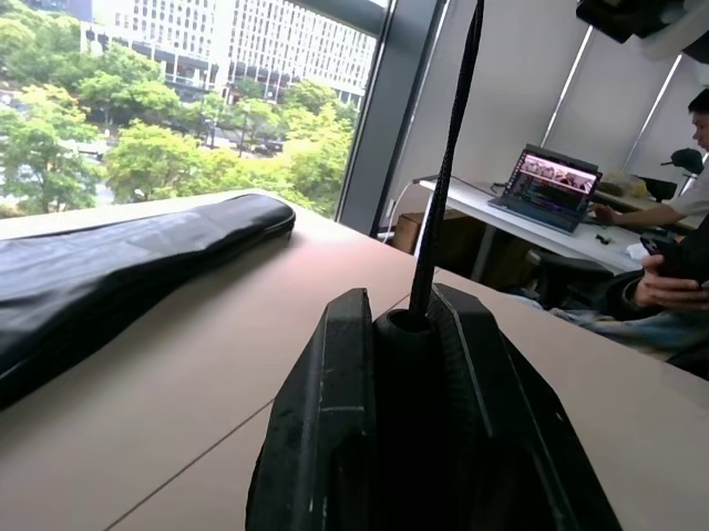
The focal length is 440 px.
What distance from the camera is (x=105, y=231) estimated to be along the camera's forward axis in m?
0.41

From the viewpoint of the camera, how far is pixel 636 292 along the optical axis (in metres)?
0.85

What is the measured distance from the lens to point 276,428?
0.06 metres

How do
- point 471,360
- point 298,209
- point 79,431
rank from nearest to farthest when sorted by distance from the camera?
point 471,360
point 79,431
point 298,209

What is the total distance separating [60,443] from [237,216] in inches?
13.09

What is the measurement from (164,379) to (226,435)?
2.75 inches

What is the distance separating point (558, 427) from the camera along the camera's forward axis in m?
0.06

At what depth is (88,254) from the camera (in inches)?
14.43

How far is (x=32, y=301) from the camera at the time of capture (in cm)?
30.3

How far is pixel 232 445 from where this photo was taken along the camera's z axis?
28.4 cm

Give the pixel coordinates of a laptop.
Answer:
(548, 183)

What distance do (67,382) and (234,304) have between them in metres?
0.16

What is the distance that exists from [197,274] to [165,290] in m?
0.05

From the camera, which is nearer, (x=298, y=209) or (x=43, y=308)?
(x=43, y=308)

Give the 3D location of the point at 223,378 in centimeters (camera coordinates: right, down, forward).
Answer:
(-10.1, 8.6, 33.7)

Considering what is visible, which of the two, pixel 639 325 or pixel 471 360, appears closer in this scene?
pixel 471 360

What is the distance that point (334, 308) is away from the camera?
8.4 centimetres

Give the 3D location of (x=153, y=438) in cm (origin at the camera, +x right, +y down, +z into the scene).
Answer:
(-12.7, 10.9, 27.5)
